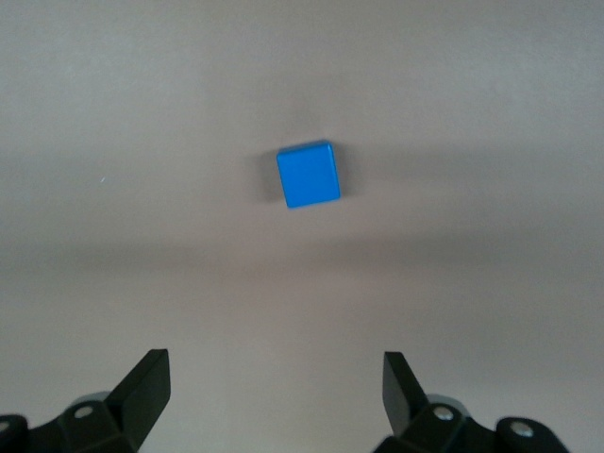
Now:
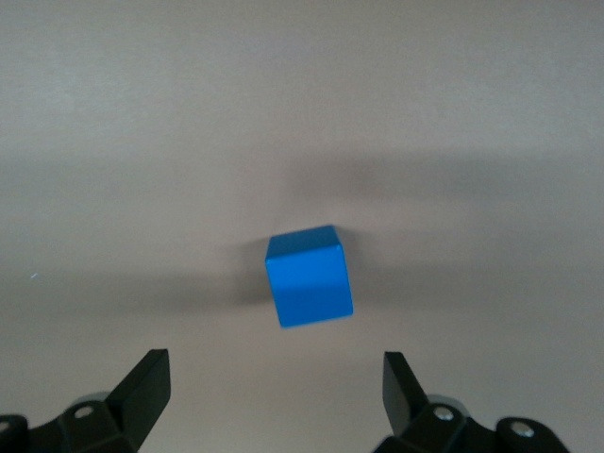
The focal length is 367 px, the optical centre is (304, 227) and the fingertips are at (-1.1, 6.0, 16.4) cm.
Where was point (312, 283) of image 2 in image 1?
[310, 174]
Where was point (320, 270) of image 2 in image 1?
[316, 164]
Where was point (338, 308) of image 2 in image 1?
[329, 192]
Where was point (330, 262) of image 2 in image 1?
[323, 158]
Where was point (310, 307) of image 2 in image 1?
[309, 192]
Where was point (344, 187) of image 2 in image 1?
[336, 109]
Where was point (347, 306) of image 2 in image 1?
[336, 191]
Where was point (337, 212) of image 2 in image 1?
[331, 129]
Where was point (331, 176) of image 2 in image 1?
[326, 100]
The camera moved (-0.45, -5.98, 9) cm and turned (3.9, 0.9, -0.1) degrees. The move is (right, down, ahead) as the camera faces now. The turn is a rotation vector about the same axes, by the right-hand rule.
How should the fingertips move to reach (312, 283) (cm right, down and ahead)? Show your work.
Match in image 1: (310, 174)
Lens distortion: small
Without the rotation = (310, 174) rotated by (-3.9, -0.9, 0.1) degrees = (304, 199)
Parallax in y = 199 − 283 = -84 px
Pixels from centre = 199 − 227 = -28 px
Depth = (focal length × move down − pixels from centre × move ahead) ÷ parallax = (367 × (-5.98) − (-28) × 9) ÷ (-84) = (-2194.66 − (-252)) ÷ (-84) = -1942.66 ÷ (-84) = 23.1 cm
Right of the camera = (x − centre x) × depth ÷ focal length = (312 − 304) × 23.1 ÷ 367 = 0.5 cm
Down from the camera = (y − centre y) × depth ÷ focal length = (283 − 227) × 23.1 ÷ 367 = 3.5 cm
Offset = (right, down, depth) − fingertips = (0.5, 3.5, 23.1) − (-1.1, 6.0, 16.4) = (1.6, -2.5, 6.7) cm
Between the fingers? no
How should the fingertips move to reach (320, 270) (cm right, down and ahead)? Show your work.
Match in image 1: (316, 164)
Lens distortion: small
Without the rotation = (316, 164) rotated by (-3.9, -0.9, 0.1) degrees = (310, 189)
Parallax in y = 189 − 270 = -81 px
Pixels from centre = 189 − 227 = -38 px
Depth = (focal length × move down − pixels from centre × move ahead) ÷ parallax = (367 × (-5.98) − (-38) × 9) ÷ (-81) = (-2194.66 − (-342)) ÷ (-81) = -1852.66 ÷ (-81) = 22.9 cm
Right of the camera = (x − centre x) × depth ÷ focal length = (320 − 304) × 22.9 ÷ 367 = 1.0 cm
Down from the camera = (y − centre y) × depth ÷ focal length = (270 − 227) × 22.9 ÷ 367 = 2.7 cm
Offset = (right, down, depth) − fingertips = (1.0, 2.7, 22.9) − (-1.1, 6.0, 16.4) = (2.1, -3.3, 6.5) cm
Between the fingers? no
